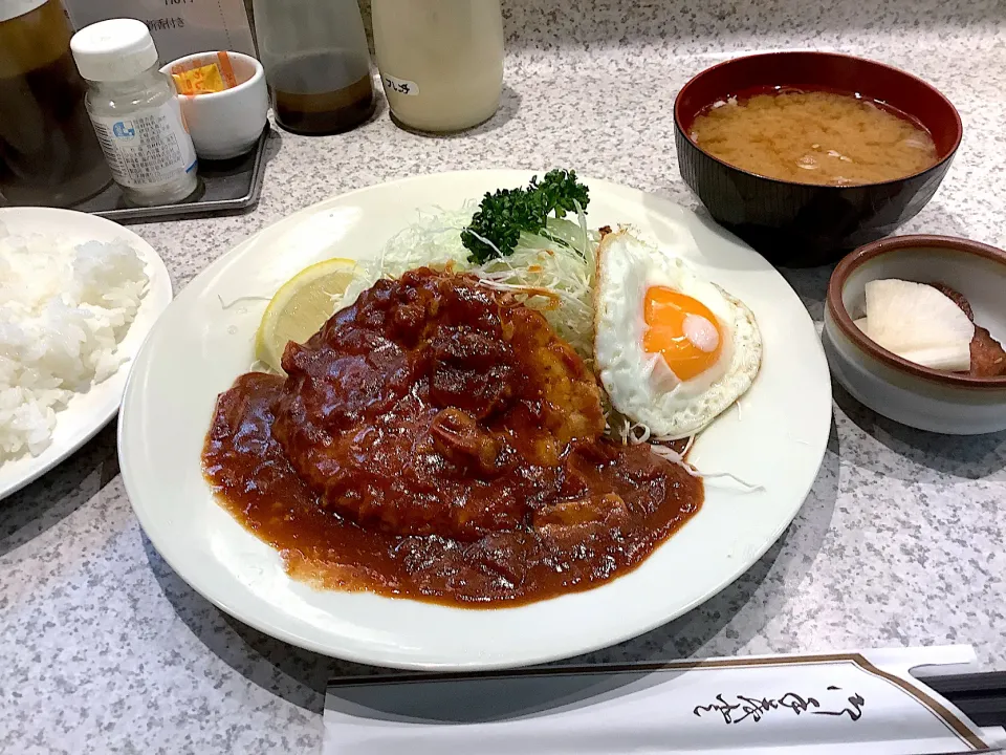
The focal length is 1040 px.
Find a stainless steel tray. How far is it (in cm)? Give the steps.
Position in the image: (206, 198)
Opposite edges: (74, 209), (263, 171)
Size in the image = sqrt((263 - 74)^2 + (209 - 171)^2) = 193 px
True size ≈ 10.0 cm
Distance = focal length * true size / size in the image = 1040 * 10.0 / 193 = 53.9 cm
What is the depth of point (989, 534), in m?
0.378
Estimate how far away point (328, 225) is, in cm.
47.2
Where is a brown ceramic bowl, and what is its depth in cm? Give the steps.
Position in the image: (806, 205)
Opposite edges: (680, 165), (955, 150)
Size in the image = sqrt((955 - 680)^2 + (165 - 150)^2) = 275 px
True size ≈ 11.7 cm
Distance = focal length * true size / size in the image = 1040 * 11.7 / 275 = 44.2 cm
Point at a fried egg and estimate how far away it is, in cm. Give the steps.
Position in the image: (668, 340)
Opposite edges: (609, 235), (714, 417)
Size in the image = sqrt((714 - 609)^2 + (417 - 235)^2) = 210 px
True size ≈ 8.2 cm
Distance = focal length * true size / size in the image = 1040 * 8.2 / 210 = 40.6 cm
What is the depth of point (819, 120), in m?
0.470
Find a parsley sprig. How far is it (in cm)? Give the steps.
Position in the image: (521, 213)
Opposite edges: (464, 245), (577, 181)
Size in the image = sqrt((577 - 464)^2 + (245 - 181)^2) = 130 px
True size ≈ 5.5 cm
Distance = focal length * true size / size in the image = 1040 * 5.5 / 130 = 44.0 cm
